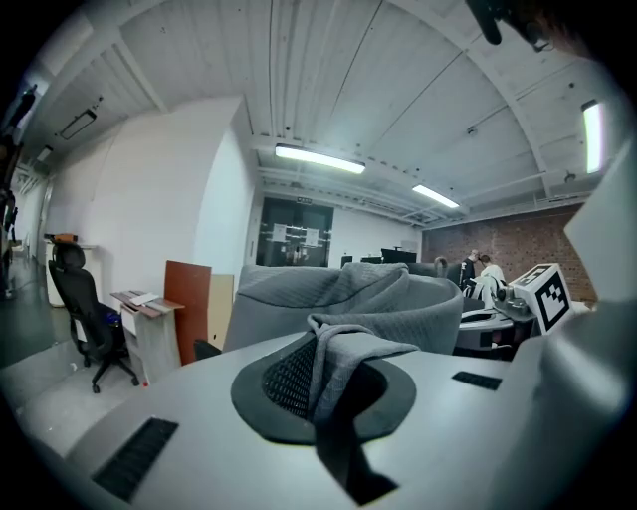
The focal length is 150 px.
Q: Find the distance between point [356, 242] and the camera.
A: 413.1 centimeters
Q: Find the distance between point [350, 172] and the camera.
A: 267.0 centimeters
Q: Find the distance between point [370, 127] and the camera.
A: 153.1 centimeters
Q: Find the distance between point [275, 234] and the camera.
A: 382.7 centimeters
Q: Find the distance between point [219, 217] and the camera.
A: 142.1 centimeters
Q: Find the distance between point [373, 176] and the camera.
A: 266.3 centimeters
